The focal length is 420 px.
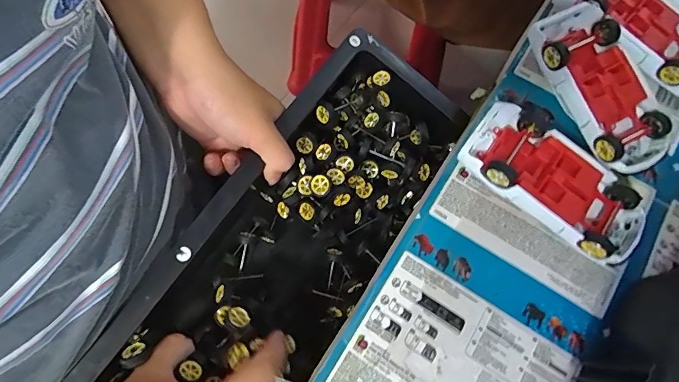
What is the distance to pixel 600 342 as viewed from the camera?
0.28 metres

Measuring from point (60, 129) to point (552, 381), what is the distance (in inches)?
13.30

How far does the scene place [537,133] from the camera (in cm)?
29.3

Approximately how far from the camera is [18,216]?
0.723ft

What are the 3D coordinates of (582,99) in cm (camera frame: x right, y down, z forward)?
(17.4, -6.6, 29.8)

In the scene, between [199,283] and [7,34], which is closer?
[7,34]

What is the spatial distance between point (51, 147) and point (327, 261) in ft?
0.83

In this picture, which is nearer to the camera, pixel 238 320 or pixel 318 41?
pixel 238 320

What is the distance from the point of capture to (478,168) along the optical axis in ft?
0.93

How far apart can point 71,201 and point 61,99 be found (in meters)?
0.06

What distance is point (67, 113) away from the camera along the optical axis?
251 mm

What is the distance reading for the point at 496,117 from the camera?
302mm

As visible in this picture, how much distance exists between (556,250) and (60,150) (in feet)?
1.05

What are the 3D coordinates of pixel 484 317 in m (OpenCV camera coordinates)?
(0.097, 0.084, 0.281)

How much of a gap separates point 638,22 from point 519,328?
0.25m

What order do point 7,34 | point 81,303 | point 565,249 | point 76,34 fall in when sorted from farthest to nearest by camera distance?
point 565,249, point 81,303, point 76,34, point 7,34

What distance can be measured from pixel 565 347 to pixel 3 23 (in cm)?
35.9

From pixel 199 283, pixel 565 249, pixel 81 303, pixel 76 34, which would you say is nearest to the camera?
pixel 76 34

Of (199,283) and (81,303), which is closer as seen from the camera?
(81,303)

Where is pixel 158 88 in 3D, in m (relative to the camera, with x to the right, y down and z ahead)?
(-0.138, -0.079, 0.322)

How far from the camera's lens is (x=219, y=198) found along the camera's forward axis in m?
0.32

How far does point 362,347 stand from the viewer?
0.902ft

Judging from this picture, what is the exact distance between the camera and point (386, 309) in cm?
28.2
